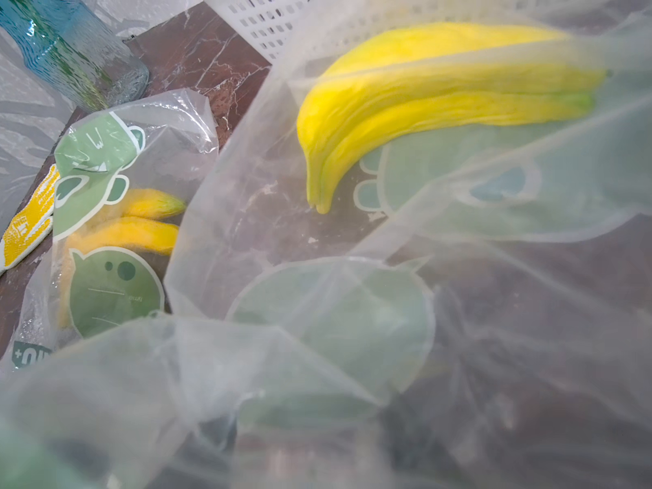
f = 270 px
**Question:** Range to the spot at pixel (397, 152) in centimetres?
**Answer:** About 19.2 cm.

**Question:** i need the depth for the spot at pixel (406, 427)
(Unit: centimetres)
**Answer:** About 7.7 cm.

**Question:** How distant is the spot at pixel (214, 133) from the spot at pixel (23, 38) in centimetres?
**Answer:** About 35.2 cm.

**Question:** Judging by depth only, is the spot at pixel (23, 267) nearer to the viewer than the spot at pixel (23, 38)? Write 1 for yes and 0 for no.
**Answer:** 0

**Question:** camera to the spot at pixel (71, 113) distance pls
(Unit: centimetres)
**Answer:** About 59.8 cm.

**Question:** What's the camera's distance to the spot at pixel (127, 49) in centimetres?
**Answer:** About 43.5 cm.

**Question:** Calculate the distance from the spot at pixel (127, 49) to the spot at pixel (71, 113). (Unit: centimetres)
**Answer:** About 30.6 cm.

